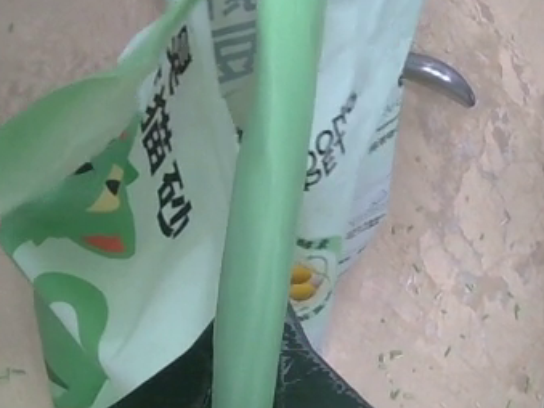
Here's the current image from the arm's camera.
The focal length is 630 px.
Operator: depth of the spot at pixel x=401, y=326
In m, please. Round it. Answer in a sentence.
Robot: From the lens, the spot at pixel x=401, y=326 is about 0.42 meters away.
Operator: How far does the spot at pixel x=307, y=352 lie from the point of view of this shot (m)? Round it. Answer in a sentence.
Robot: The image puts the spot at pixel x=307, y=352 at a depth of 0.11 meters.
Operator: Which has the larger depth value, the spot at pixel x=414, y=355 or the spot at pixel x=531, y=199? Answer in a sentence.
Robot: Looking at the spot at pixel x=414, y=355 and the spot at pixel x=531, y=199, the one further back is the spot at pixel x=531, y=199.
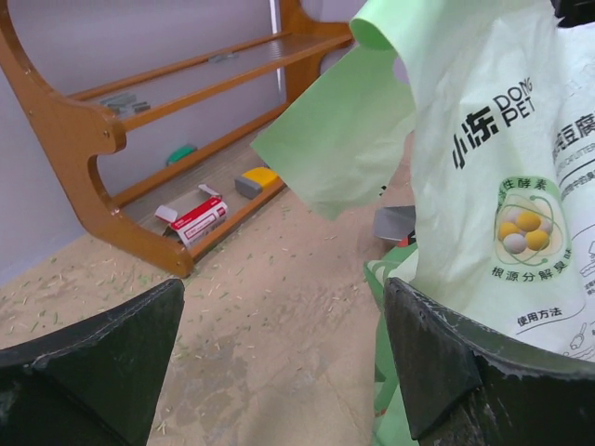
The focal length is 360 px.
Operator: depth of the spot at pixel x=173, y=406
In m, please. Round it. Answer in a sentence.
Robot: From the lens, the spot at pixel x=173, y=406 is about 0.28 meters away.
Operator: How far does the spot at pixel x=423, y=386 lie from the point of view of this shot (m)? Round it. Answer in a sentence.
Robot: The image puts the spot at pixel x=423, y=386 at a depth of 0.10 meters.
Operator: Which has the larger depth value, the spot at pixel x=246, y=284 or the spot at pixel x=315, y=363? Answer in a sentence.
Robot: Looking at the spot at pixel x=246, y=284 and the spot at pixel x=315, y=363, the one further back is the spot at pixel x=246, y=284.
